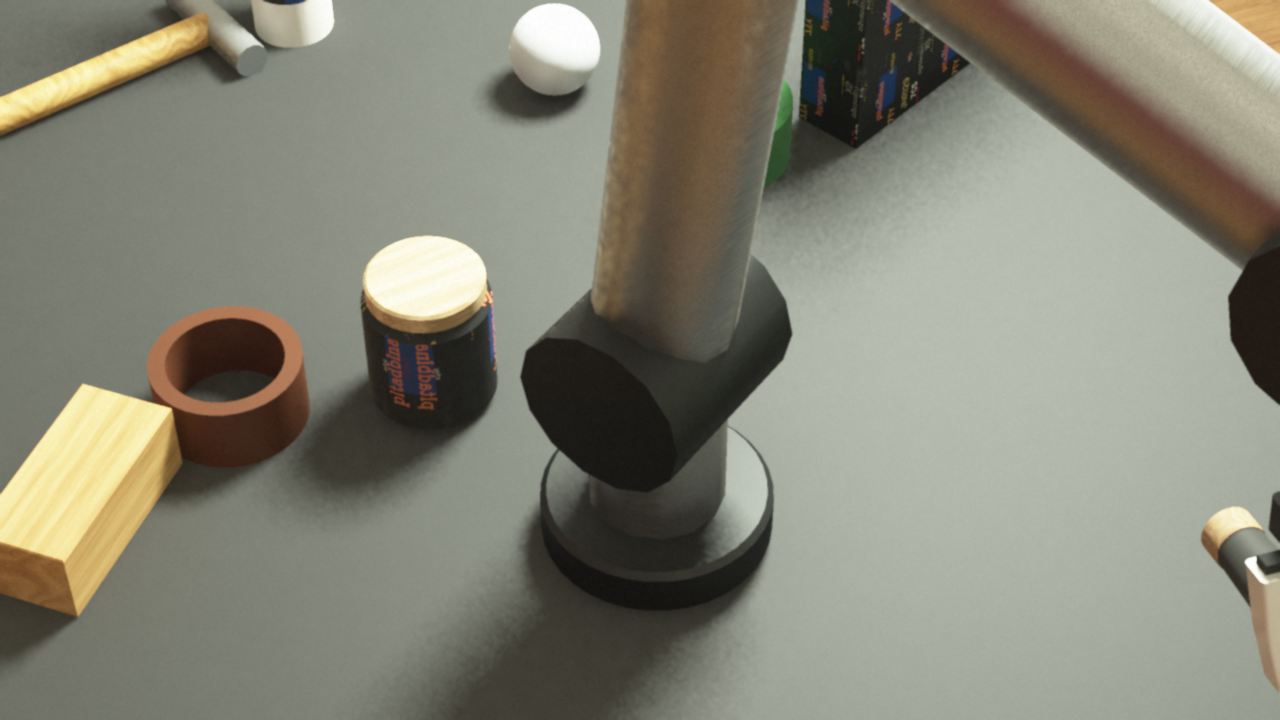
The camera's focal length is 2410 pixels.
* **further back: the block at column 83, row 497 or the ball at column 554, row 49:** The ball.
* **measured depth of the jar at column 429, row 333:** 4.9 ft.
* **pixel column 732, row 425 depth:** 5.1 ft.
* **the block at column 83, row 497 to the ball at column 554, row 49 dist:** 1.7 ft.
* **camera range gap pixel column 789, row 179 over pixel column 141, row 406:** 0.8 ft.
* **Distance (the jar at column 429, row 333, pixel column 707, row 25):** 1.3 ft.
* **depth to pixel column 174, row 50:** 5.9 ft.
